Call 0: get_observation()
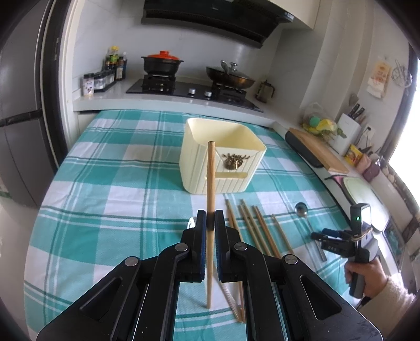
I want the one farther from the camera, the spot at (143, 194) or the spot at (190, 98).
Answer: I think the spot at (190, 98).
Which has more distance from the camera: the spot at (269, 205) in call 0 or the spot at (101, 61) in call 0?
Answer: I think the spot at (101, 61) in call 0.
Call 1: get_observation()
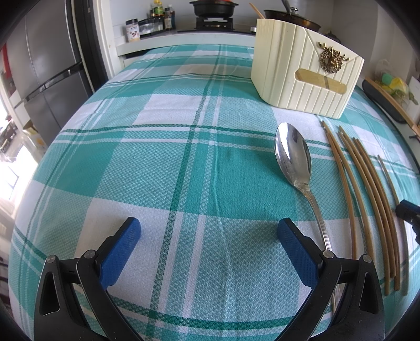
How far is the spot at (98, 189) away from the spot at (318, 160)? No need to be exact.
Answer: 9 inches or so.
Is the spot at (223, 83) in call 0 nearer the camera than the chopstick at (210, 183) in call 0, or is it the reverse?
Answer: The chopstick at (210, 183) in call 0 sits closer.
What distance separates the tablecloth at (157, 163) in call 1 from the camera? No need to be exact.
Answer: Roughly 6 inches from the viewpoint.
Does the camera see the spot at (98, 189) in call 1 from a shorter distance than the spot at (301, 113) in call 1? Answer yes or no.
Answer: yes
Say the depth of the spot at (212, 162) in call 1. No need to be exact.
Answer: Looks like 6 inches.
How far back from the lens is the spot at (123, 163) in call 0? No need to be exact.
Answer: Maybe 14 inches.
